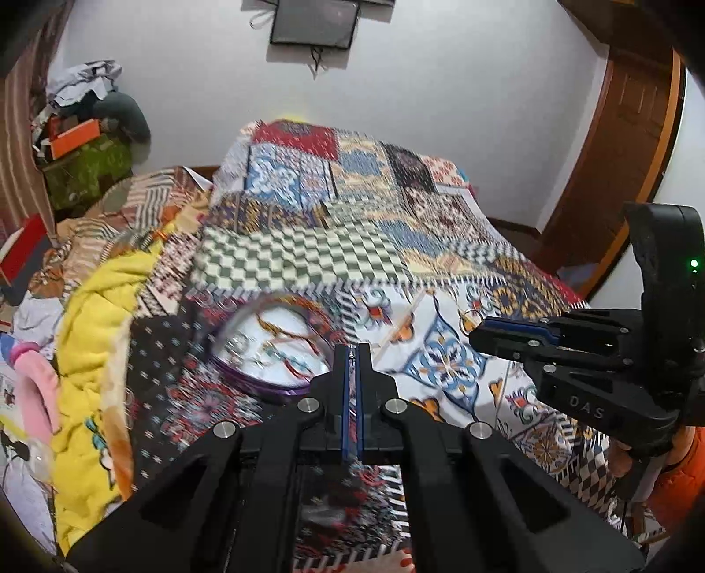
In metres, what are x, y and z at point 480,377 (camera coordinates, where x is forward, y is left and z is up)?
(0.259, -0.138, -0.102)

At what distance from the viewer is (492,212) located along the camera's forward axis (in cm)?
189.2

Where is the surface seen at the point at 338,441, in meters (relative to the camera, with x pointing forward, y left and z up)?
(0.068, 0.004, -0.045)

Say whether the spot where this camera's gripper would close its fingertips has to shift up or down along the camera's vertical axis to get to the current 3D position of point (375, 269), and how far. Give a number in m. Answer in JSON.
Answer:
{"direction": "up", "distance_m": 0.052}

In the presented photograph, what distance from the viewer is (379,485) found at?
0.159 meters

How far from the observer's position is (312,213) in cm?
52.4

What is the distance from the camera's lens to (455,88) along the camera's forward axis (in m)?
1.185

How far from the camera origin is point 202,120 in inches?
43.65

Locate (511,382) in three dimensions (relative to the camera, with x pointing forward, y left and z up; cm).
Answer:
(25.5, -17.9, -11.2)

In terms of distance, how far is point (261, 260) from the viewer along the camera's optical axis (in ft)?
0.999

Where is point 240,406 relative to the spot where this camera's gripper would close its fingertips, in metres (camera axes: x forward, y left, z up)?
(0.060, 0.092, -0.065)

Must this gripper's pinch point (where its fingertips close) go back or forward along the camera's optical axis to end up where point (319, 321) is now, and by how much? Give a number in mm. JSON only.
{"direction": "forward", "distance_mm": 102}

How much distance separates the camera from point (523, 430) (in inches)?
8.18

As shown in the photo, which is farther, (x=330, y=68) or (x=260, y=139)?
(x=330, y=68)

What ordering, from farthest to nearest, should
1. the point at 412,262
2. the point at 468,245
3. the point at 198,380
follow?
1. the point at 468,245
2. the point at 412,262
3. the point at 198,380

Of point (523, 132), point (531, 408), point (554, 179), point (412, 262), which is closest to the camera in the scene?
point (531, 408)

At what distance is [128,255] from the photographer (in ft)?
1.071

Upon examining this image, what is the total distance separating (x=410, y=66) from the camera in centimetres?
108.4

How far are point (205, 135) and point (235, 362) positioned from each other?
4.976 ft

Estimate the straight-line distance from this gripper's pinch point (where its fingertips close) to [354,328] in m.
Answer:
0.145

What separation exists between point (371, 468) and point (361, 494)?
23mm

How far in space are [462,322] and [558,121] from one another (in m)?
2.151

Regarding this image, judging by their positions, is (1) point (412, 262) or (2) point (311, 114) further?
(2) point (311, 114)

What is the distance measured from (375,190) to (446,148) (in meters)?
1.174

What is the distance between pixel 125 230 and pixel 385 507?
34.39 inches

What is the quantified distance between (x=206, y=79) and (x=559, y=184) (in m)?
2.614

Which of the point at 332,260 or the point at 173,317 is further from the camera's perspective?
the point at 332,260
